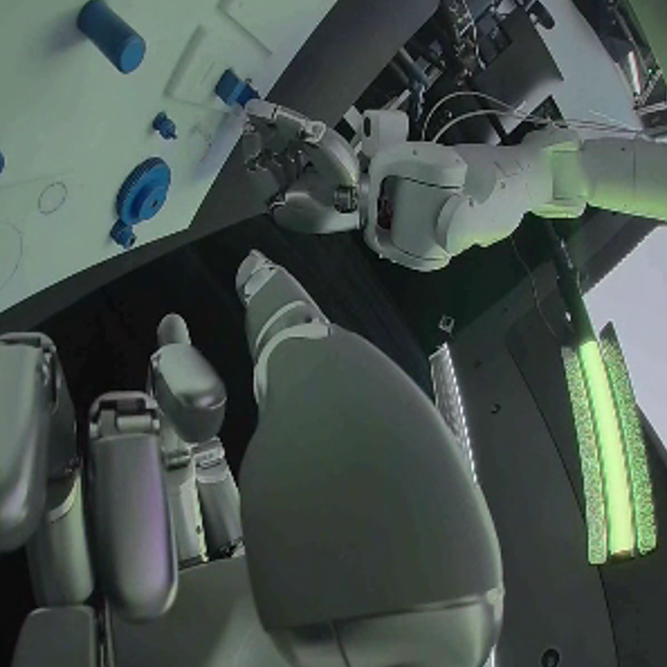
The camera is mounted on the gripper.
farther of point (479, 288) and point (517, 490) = point (479, 288)
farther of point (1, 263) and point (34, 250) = point (34, 250)
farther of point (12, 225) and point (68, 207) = point (68, 207)
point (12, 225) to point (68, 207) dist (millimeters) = 50
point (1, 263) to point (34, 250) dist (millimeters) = 31
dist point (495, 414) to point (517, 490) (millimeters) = 533
